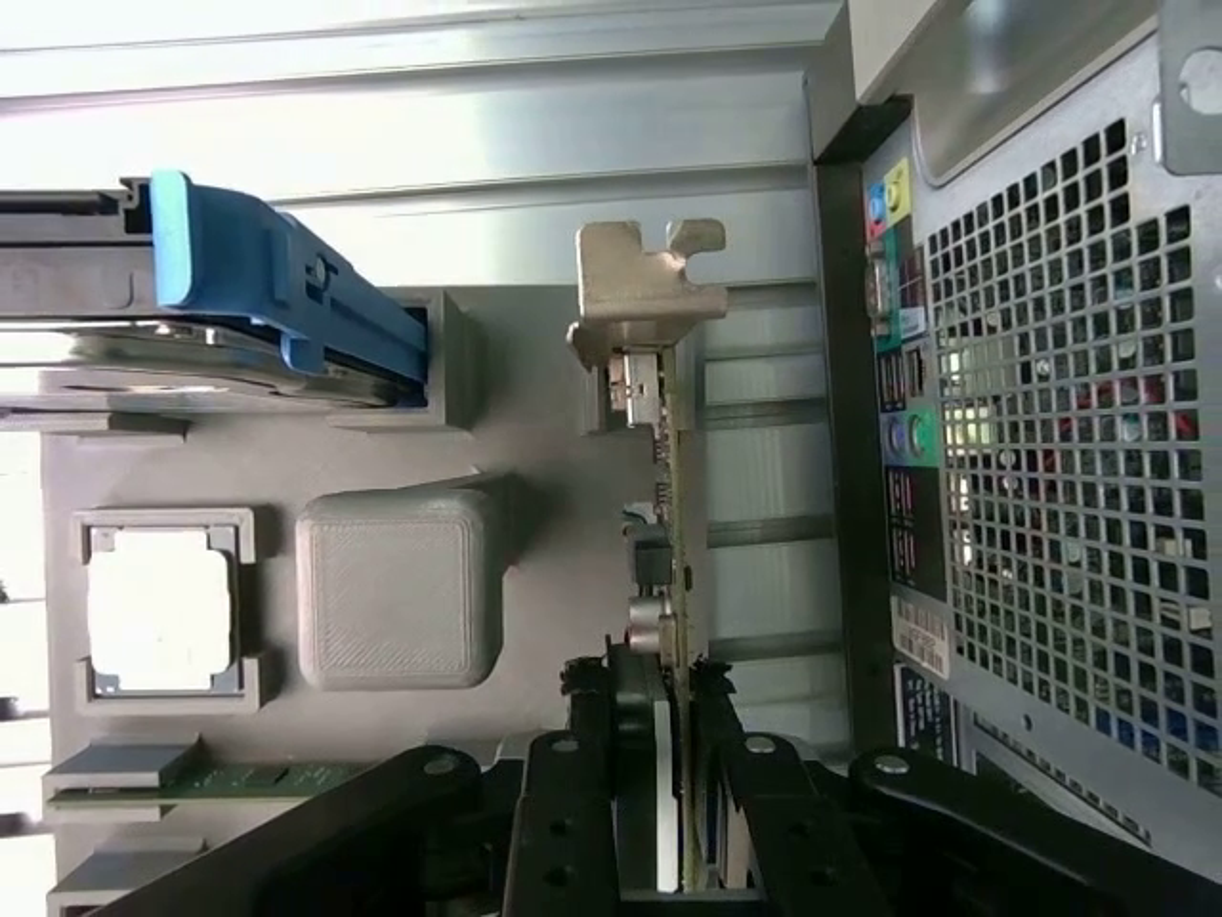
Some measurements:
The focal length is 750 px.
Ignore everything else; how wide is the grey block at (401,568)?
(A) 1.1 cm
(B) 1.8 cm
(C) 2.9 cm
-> (C)
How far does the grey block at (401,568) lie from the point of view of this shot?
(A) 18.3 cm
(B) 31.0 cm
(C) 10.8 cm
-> (C)
